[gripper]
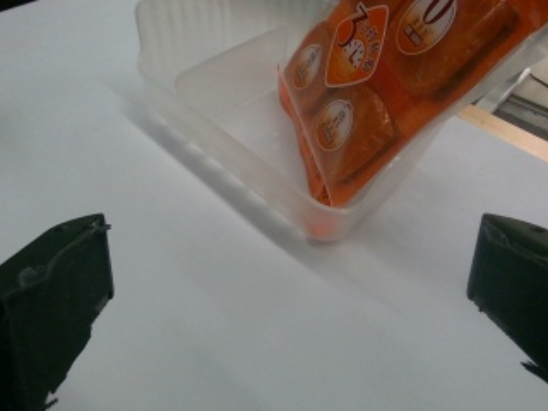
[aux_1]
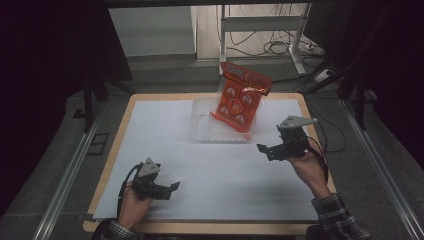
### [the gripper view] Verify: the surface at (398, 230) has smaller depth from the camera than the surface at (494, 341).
no

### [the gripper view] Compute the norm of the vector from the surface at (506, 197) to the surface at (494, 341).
Around 127 millimetres.

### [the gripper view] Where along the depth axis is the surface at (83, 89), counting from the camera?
355 millimetres, roughly.

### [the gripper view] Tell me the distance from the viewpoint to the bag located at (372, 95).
The camera is 234 millimetres from the bag located at (372, 95).

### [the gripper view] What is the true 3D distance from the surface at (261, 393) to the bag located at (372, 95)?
Straight line: 189 millimetres.

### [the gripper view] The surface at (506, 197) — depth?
Around 309 millimetres.

